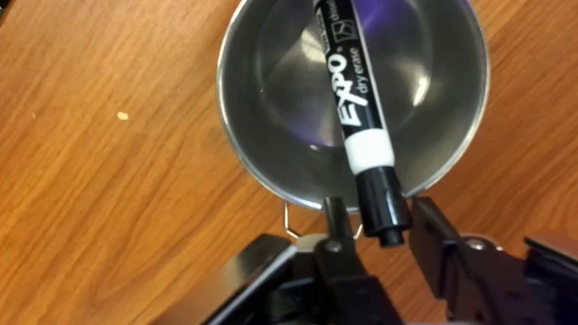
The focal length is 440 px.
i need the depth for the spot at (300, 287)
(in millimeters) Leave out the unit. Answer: 110
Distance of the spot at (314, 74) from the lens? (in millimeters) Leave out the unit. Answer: 218
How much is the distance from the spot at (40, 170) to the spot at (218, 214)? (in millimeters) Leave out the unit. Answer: 101
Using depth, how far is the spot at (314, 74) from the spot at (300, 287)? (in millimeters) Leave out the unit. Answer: 132
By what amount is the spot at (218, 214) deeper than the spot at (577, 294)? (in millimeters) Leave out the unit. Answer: 144
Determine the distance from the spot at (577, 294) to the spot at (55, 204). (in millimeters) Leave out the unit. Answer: 254
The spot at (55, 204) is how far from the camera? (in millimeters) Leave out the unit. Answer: 254
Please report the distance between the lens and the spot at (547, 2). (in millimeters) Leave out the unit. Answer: 198
